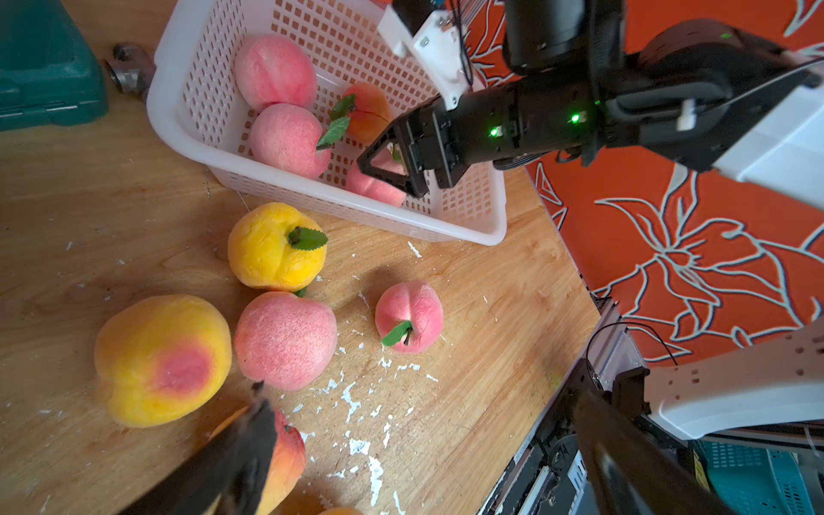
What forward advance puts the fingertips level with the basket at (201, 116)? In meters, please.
0.209

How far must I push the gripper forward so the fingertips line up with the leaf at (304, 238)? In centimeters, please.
16.3

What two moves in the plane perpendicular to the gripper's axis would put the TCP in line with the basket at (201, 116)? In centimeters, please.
left 18.6, then up 7.1

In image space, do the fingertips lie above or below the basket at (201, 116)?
below

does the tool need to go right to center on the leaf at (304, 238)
no

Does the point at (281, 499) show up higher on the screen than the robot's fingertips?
no

